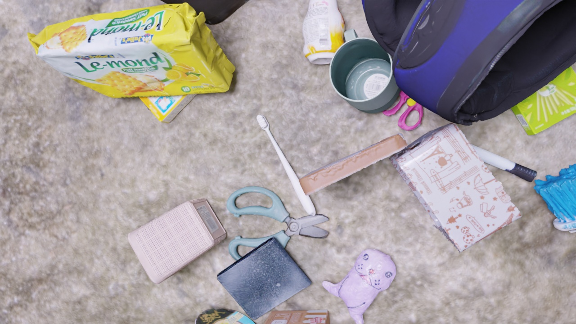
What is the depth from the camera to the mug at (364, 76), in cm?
57.3
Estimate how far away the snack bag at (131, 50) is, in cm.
58.4
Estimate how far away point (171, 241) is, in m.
0.603
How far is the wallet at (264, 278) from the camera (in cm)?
64.8
